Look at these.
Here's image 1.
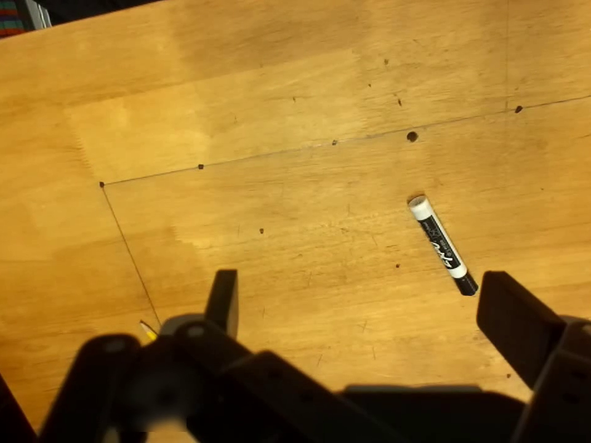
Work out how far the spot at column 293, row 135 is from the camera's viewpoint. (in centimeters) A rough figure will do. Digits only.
41
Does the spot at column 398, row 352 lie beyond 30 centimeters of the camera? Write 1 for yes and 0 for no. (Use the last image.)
1
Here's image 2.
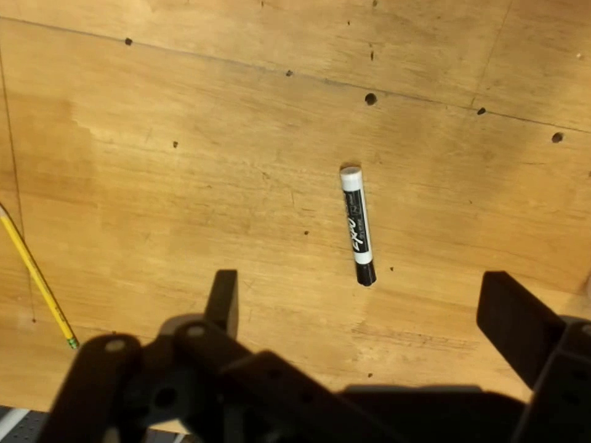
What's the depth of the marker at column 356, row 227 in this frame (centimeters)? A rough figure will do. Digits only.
40
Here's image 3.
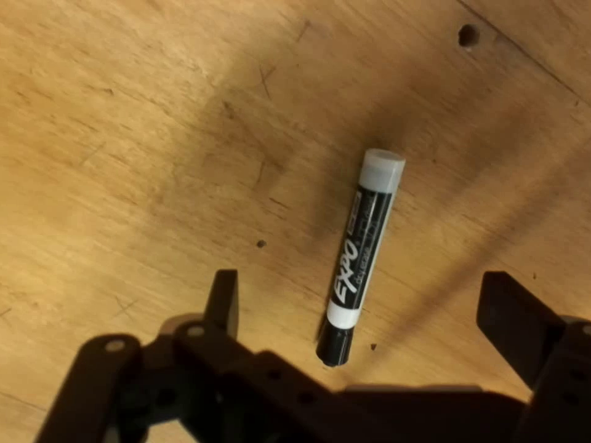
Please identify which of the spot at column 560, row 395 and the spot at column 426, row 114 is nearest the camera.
spot at column 560, row 395
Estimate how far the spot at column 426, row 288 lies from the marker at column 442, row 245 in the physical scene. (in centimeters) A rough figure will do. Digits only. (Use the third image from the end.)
7
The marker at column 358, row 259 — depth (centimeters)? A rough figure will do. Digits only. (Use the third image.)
21
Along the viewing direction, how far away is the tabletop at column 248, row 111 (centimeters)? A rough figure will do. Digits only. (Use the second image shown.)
37
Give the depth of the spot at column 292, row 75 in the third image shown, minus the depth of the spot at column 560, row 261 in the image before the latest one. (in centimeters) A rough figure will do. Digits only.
-24
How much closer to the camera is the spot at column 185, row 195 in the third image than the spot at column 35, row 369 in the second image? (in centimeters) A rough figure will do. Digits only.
30
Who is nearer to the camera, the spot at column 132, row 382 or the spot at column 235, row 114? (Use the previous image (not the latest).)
spot at column 132, row 382
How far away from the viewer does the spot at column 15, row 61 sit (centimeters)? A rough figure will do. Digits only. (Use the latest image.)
19
